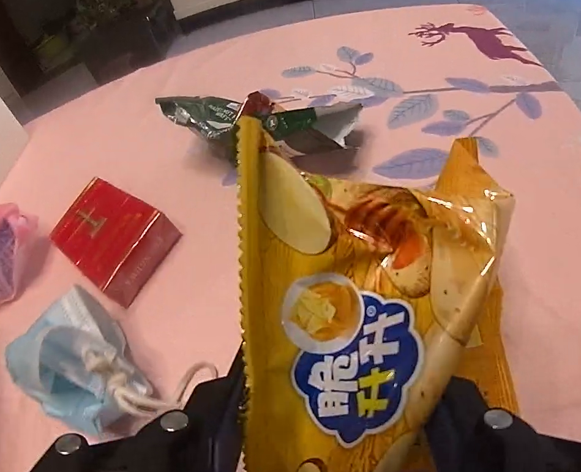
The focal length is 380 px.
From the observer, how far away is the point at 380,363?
3.36 inches

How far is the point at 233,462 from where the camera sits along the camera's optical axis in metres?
0.078

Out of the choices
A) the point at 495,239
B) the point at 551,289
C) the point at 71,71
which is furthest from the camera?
the point at 71,71

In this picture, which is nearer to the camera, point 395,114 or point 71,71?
point 395,114

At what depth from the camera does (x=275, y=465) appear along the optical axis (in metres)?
0.090

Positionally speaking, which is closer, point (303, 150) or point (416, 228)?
point (416, 228)

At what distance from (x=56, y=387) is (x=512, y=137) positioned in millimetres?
287

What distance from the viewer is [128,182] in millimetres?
270

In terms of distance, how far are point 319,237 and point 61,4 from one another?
360.5 centimetres

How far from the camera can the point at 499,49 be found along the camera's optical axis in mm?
263

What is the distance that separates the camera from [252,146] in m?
0.091

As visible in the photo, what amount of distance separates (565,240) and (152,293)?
0.739ft

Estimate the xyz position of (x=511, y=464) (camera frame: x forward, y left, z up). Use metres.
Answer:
(0.053, -0.041, -0.044)

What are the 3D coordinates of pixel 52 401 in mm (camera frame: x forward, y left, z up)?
(136, 113, -73)

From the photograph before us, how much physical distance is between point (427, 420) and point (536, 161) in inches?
7.01

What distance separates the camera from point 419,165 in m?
0.206

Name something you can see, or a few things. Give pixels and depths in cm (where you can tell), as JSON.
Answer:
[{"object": "yellow chip bag", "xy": [368, 340], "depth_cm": 8.7}, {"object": "blue face mask", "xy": [68, 370], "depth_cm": 13.8}, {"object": "red box", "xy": [117, 239], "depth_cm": 20.3}, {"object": "green snack wrapper", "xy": [269, 122]}]

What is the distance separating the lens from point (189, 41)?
61.29 inches
